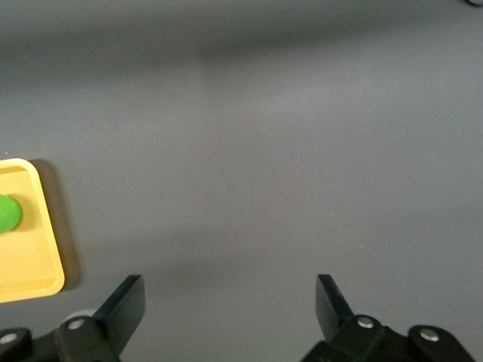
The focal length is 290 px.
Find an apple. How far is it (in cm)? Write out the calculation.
Position in the image: (7, 213)
Endpoints: (10, 197), (10, 230)
Size in pixels = 230 − 197 = 33 px
Actual size ≈ 6.0 cm
Distance = focal length × actual size / size in pixels = 290 × 6.0 / 33 = 52.7 cm
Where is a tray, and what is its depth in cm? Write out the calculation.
Position in the image: (38, 256)
Endpoints: (32, 164), (32, 298)
Size in pixels = 298 − 164 = 134 px
Actual size ≈ 26.3 cm
Distance = focal length × actual size / size in pixels = 290 × 26.3 / 134 = 56.9 cm
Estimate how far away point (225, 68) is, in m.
0.520
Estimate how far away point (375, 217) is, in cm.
55.6
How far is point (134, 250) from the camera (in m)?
0.568
